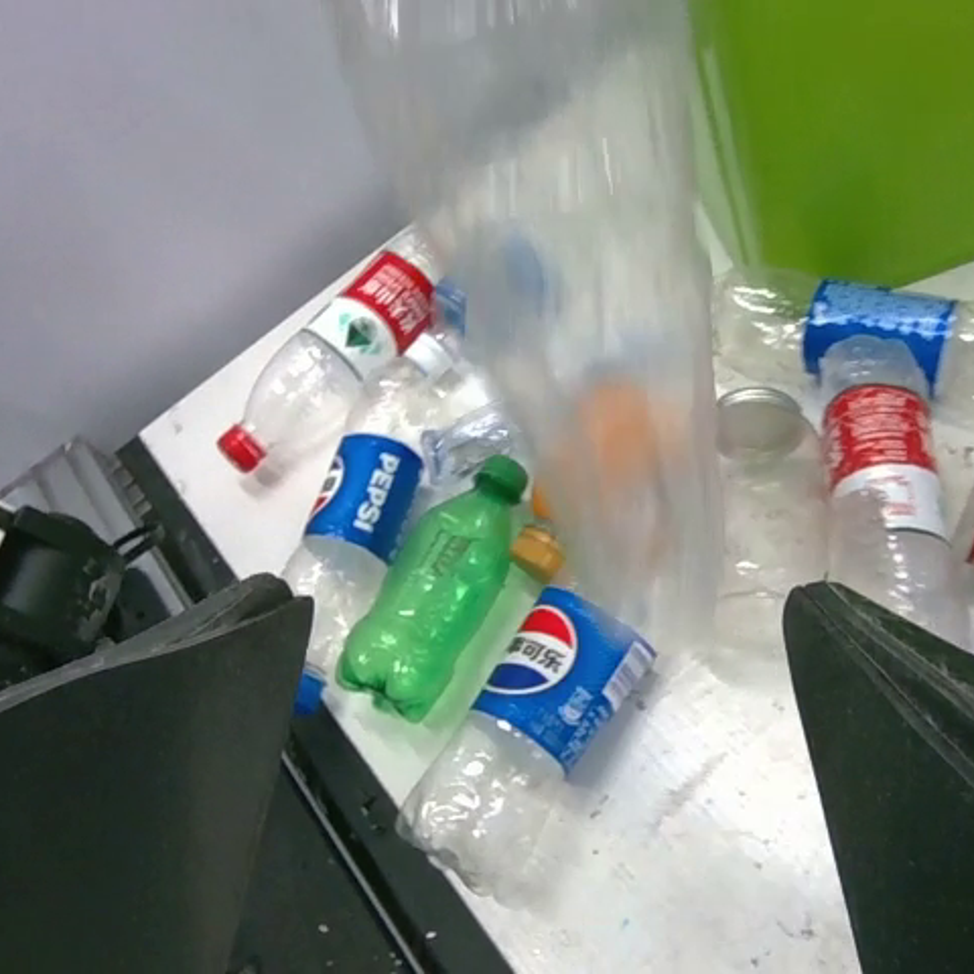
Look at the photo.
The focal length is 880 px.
Hit the bottle at (x=891, y=559) from its right side, as seen in the image: would it move toward the picture's middle?
[1] yes
[2] no
Answer:
1
From the viewpoint of someone looking out from the camera, is the bottle at (x=891, y=559) on their right or left?
[1] left
[2] right
Answer:
2
